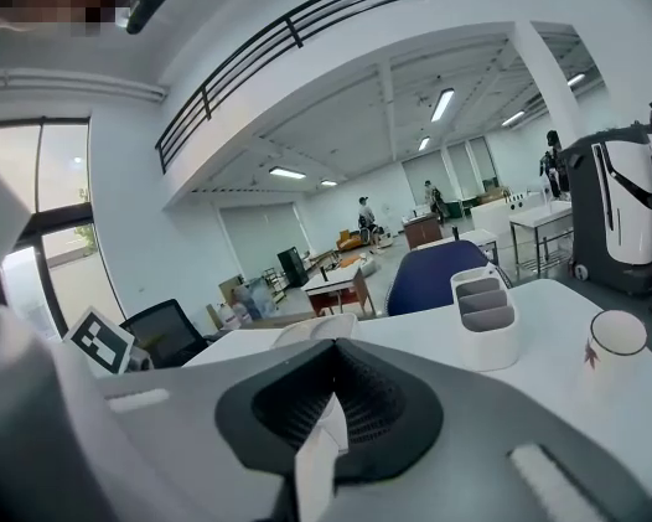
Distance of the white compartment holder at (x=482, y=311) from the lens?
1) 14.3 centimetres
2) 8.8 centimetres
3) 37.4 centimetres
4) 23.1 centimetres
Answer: 4
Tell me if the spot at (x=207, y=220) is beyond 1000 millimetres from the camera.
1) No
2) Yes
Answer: 2
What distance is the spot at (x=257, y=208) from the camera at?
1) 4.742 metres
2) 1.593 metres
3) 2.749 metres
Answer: 1
